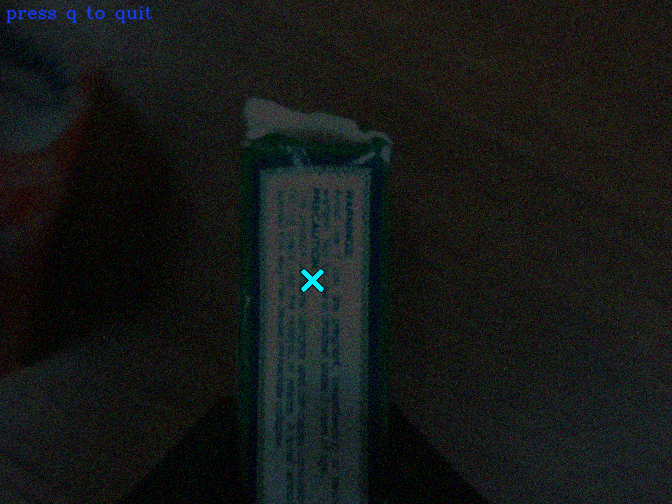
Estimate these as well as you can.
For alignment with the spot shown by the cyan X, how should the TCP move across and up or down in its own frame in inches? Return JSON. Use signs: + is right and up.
{"right_in": 0.1, "up_in": 1.5}

